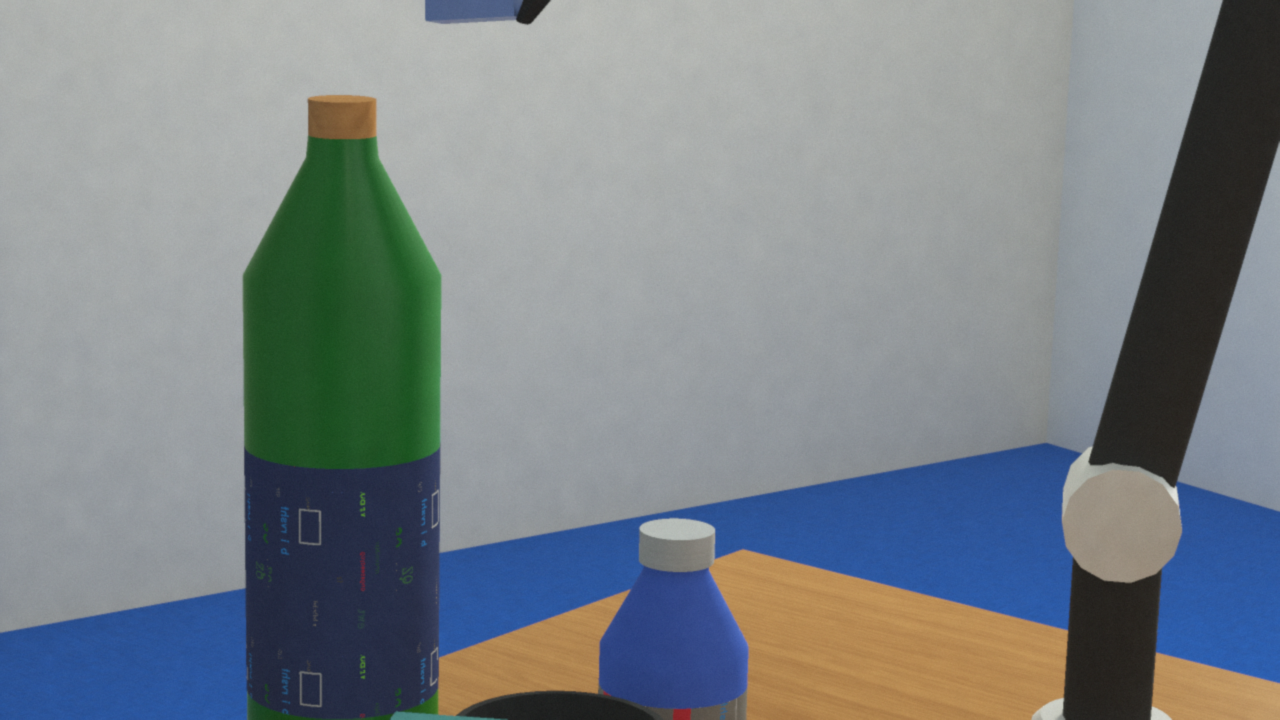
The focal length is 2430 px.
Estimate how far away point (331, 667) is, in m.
1.074
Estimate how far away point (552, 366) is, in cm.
459.8
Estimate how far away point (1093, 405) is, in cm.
533.2
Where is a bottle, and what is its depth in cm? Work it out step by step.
Location: (342, 440)
Edge pixels: (244, 407), (440, 407)
Span in the image = 440 - 244 = 196 px
Actual span ~ 8.6 cm
Depth = focal length * actual span / span in the image = 2430 * 8.6 / 196 = 106.6 cm
